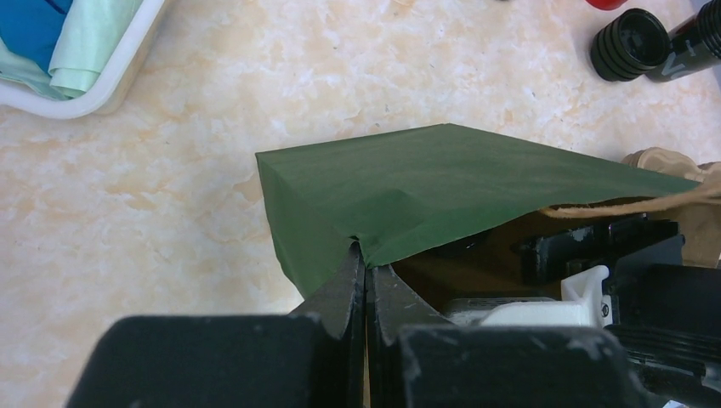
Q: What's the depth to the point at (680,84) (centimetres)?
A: 59.7
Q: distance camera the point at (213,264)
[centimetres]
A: 38.5
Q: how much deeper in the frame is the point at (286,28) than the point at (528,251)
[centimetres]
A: 27.3
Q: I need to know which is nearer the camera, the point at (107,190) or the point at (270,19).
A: point at (107,190)
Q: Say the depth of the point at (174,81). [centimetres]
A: 40.1
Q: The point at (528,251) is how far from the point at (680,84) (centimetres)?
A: 65.3
